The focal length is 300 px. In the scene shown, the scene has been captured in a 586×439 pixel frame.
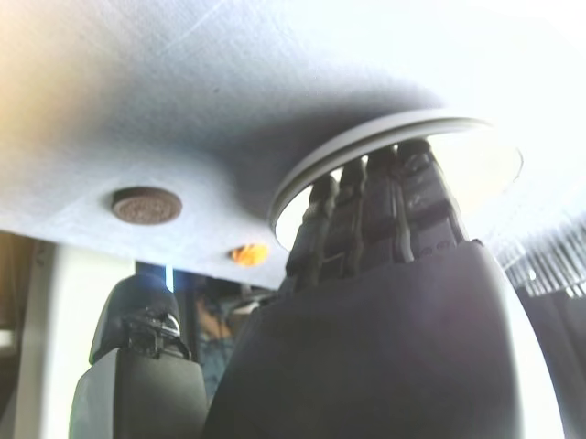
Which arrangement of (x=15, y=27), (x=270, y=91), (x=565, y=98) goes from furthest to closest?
1. (x=565, y=98)
2. (x=270, y=91)
3. (x=15, y=27)

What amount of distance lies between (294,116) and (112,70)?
0.089m

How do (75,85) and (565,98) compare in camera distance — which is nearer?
(75,85)

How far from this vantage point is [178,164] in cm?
18.9

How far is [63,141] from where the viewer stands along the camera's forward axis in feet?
0.491

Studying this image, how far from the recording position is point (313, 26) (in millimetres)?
131

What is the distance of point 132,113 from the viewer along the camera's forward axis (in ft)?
0.482

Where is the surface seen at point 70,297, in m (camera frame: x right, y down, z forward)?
(-0.391, 0.104, 0.481)

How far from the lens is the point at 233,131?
17.5 cm

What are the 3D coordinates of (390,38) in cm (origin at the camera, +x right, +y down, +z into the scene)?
(3.7, -9.4, 14.4)

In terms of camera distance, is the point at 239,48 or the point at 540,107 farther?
the point at 540,107

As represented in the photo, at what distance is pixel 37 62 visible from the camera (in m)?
0.113

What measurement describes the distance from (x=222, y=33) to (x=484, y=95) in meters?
0.164

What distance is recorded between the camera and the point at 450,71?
0.558 feet

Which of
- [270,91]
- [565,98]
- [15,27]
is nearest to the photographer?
[15,27]

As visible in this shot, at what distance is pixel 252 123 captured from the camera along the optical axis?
0.173 metres

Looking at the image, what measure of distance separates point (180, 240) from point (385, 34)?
0.240 meters

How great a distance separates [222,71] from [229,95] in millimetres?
14

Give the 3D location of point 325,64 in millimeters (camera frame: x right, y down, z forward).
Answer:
(6, -84, 149)

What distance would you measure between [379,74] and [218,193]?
0.140 meters

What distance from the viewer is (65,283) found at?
1.589ft

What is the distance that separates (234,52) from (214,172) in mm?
89

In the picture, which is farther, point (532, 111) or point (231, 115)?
point (532, 111)
